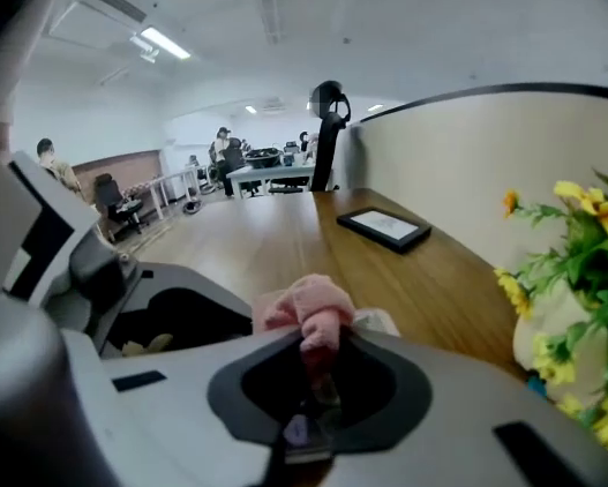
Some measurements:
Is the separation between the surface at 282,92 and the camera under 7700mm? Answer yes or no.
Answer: yes
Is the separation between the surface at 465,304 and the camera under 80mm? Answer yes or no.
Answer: no
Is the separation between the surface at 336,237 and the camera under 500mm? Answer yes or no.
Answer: yes
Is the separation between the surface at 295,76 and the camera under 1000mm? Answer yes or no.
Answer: no
